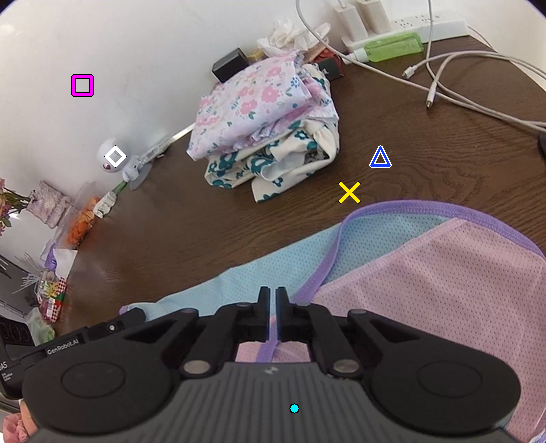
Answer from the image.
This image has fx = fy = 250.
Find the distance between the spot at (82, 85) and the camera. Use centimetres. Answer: About 38 centimeters.
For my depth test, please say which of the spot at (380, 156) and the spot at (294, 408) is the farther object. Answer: That's the spot at (380, 156).
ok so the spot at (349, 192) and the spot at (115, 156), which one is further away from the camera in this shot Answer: That's the spot at (115, 156).
